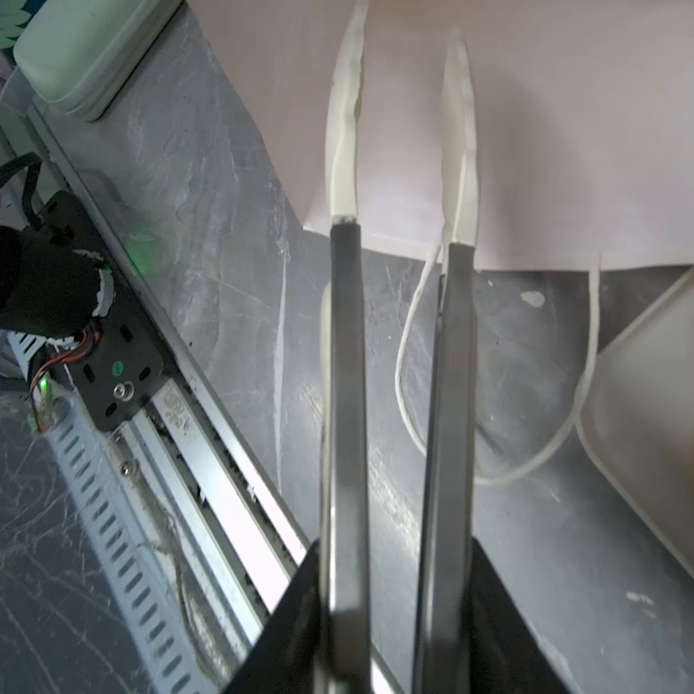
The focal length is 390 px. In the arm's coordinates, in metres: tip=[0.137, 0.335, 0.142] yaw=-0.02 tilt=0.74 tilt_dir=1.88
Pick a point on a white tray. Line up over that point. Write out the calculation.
White tray: pixel (658, 369)
Going straight down, the gripper lands at: (388, 557)
Error right in the image ≈ 0.105 m
Error up in the image ≈ 0.055 m
Image right, in the arm's axes = (cos(yaw), sin(yaw)) = (cos(-0.02), sin(-0.02)) = (1.000, -0.020)
Image up, in the arm's axes = (-sin(yaw), cos(yaw)) = (0.020, 1.000)
Move = error right × image right + error up × image up = 0.105 × (1.000, -0.020) + 0.055 × (0.020, 1.000) = (0.106, 0.053) m
Goal = tip + move = (0.137, 0.335) + (0.106, 0.053) = (0.243, 0.388) m
Length of the move = √(0.106² + 0.053²) = 0.119 m
Lined up before moving (within 0.02 m)? 0.119 ≥ 0.02, so no
